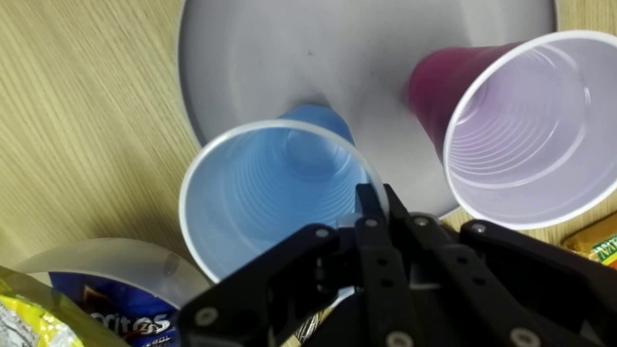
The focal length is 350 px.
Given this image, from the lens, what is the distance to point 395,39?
0.820ft

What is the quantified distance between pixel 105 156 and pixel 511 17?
32.5 cm

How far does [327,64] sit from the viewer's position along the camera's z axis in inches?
10.13

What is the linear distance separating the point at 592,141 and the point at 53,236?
0.411m

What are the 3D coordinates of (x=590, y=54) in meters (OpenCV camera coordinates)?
(0.120, -0.049, 0.151)

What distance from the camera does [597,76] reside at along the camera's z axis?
0.537 ft

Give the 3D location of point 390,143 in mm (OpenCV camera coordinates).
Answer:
(63, -21, 282)

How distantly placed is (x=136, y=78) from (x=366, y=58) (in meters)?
0.172

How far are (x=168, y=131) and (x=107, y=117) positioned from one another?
48mm

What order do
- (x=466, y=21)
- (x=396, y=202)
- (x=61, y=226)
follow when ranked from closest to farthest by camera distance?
(x=396, y=202)
(x=466, y=21)
(x=61, y=226)

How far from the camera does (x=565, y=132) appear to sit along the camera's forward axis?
191 mm

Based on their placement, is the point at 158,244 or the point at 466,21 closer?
the point at 466,21

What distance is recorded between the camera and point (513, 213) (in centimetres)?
17.8

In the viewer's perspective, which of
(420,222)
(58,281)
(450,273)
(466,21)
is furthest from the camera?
(58,281)

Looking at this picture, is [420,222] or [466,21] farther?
[466,21]

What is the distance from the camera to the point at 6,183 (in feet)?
0.984

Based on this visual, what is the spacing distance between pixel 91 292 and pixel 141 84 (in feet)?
0.525

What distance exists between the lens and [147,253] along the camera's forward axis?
0.267m

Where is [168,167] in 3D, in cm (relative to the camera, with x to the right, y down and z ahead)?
(-12.0, -0.1, 29.5)

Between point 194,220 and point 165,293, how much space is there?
0.353 feet

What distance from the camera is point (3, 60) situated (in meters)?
0.259

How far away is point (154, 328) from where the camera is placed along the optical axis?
27.2 cm

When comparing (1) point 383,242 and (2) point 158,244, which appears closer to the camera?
(1) point 383,242
